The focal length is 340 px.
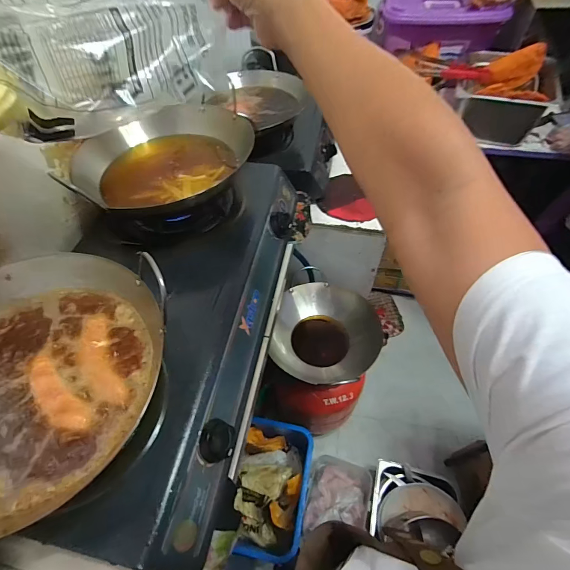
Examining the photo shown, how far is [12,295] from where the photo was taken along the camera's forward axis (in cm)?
43.7

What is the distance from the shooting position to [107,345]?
0.406 m

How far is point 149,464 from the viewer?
1.285 ft

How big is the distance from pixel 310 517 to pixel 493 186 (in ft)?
3.828

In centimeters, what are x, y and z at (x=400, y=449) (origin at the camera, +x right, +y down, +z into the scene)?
(41.8, 60.4, 121.6)

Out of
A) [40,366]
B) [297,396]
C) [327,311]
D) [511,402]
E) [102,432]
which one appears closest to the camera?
[511,402]

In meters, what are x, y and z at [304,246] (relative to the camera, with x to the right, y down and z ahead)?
(0.056, -0.110, 1.013)

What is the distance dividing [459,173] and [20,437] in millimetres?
470

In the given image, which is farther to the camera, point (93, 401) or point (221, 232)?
point (221, 232)

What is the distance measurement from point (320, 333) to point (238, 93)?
678 mm

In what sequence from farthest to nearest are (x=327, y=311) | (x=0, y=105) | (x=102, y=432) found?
1. (x=327, y=311)
2. (x=102, y=432)
3. (x=0, y=105)

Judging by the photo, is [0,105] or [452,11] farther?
[452,11]

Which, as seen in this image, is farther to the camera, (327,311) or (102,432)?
(327,311)

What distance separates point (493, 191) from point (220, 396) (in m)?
0.389

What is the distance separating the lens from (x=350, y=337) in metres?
0.979

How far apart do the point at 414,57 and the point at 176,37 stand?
986 millimetres

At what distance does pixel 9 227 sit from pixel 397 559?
2.147ft

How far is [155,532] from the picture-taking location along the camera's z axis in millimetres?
344

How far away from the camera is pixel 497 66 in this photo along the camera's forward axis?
1.085 metres

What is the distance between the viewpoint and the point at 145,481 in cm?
38.2

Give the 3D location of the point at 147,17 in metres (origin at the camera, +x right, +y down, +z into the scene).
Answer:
(-0.132, -0.253, 0.334)

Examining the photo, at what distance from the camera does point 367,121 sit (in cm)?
25.7

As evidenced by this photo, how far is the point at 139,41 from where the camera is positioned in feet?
1.087
